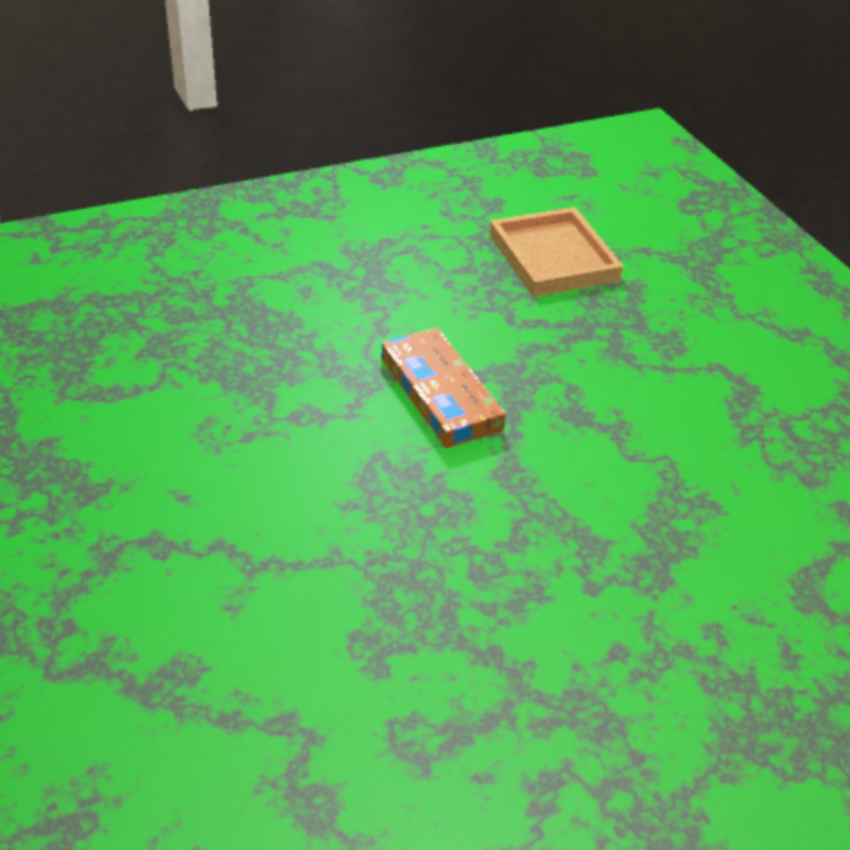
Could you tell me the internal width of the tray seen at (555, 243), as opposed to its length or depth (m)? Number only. 0.08
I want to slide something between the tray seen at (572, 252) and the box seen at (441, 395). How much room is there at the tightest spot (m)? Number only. 0.11
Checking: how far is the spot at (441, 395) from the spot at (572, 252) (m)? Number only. 0.26
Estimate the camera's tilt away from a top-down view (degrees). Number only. 48
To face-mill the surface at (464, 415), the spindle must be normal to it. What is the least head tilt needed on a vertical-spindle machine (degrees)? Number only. 2
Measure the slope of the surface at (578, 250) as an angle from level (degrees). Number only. 1
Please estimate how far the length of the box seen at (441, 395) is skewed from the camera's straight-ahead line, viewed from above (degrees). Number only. 29
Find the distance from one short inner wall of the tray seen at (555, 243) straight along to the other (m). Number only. 0.09
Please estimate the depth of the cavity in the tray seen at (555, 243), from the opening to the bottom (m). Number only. 0.01
